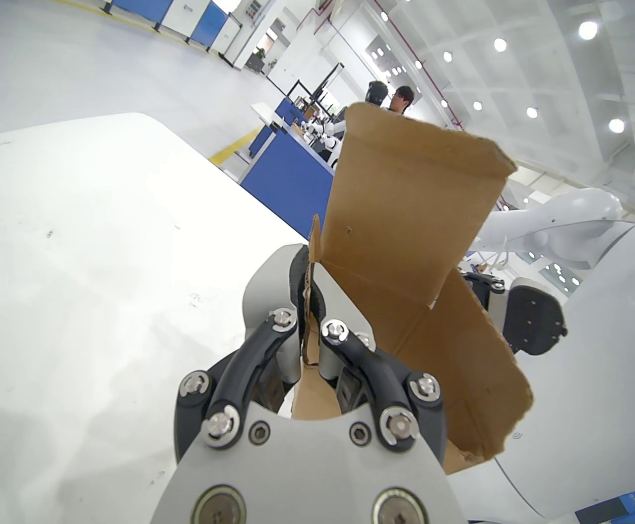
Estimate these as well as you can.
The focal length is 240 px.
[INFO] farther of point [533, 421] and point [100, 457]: Point [533, 421]
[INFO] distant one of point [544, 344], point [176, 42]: Point [176, 42]
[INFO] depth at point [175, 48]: 351 centimetres
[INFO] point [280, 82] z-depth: 577 centimetres
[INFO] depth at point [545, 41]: 287 centimetres
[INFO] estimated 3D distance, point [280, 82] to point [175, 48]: 292 centimetres
